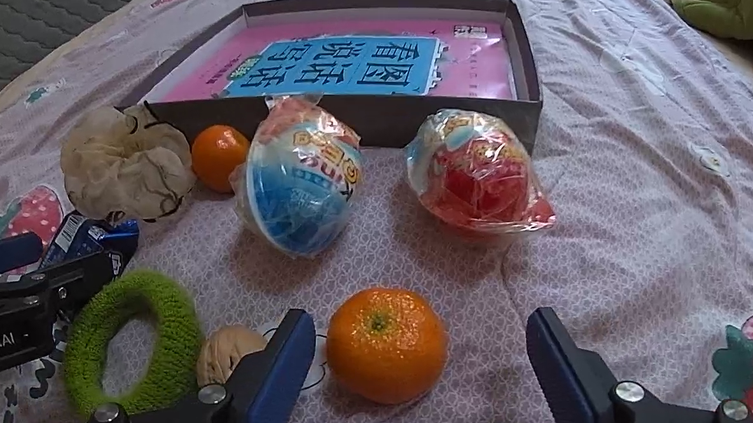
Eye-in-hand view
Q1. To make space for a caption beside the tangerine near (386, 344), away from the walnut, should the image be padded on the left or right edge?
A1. Right.

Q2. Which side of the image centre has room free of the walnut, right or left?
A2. Right.

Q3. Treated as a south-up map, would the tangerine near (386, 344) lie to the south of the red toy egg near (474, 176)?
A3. No.

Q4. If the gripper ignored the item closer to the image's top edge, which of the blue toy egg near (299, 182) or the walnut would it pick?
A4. The walnut.

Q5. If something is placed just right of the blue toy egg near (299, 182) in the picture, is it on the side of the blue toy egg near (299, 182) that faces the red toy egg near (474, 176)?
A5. Yes.

